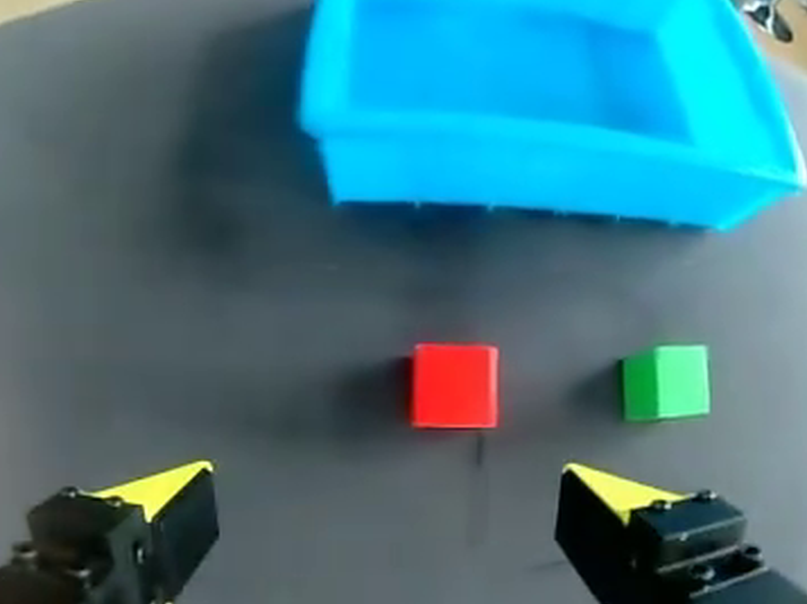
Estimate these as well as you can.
Panning which way, right or left, would carry the green cube seen at (x=667, y=378) out of view before it ever reaches the centre?
[A] right
[B] left

B

Once the image is turned upside down by a half-turn rotation, is the green cube seen at (x=667, y=378) on the right or left of the small red cube seen at (x=457, y=376)?
[A] right
[B] left

B

